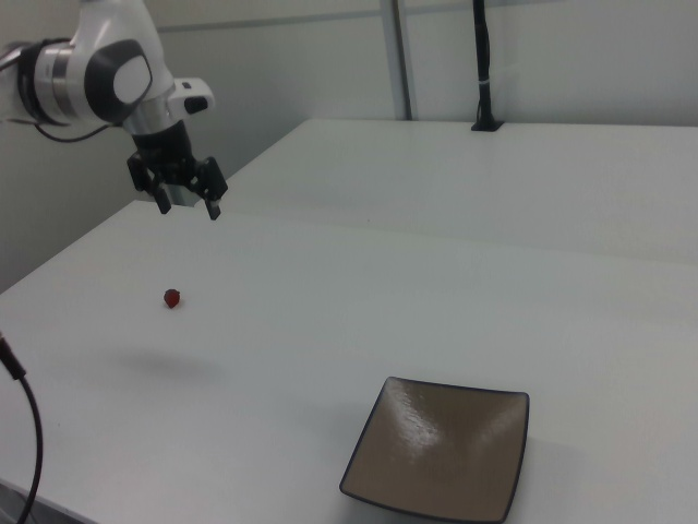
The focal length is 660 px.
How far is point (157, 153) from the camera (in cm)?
94.1
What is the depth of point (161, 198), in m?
1.056
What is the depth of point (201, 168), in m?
0.965
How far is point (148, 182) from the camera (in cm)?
104.6
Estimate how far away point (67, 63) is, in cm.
77.7
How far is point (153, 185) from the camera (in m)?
1.018
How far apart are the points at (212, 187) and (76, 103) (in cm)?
24.7
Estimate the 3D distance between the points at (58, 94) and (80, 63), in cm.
4.6
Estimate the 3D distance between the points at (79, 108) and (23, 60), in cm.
9.4
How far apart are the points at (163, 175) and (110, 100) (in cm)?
21.6
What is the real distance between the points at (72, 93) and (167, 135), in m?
0.170
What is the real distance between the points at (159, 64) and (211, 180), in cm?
17.8
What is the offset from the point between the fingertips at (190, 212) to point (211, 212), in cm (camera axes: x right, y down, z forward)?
4.0, 0.3, -3.4
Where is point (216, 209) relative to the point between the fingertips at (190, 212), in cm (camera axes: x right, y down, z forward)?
4.9, -0.2, -3.4
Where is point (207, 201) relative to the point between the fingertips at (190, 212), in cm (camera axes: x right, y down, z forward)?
3.8, -1.3, -4.7
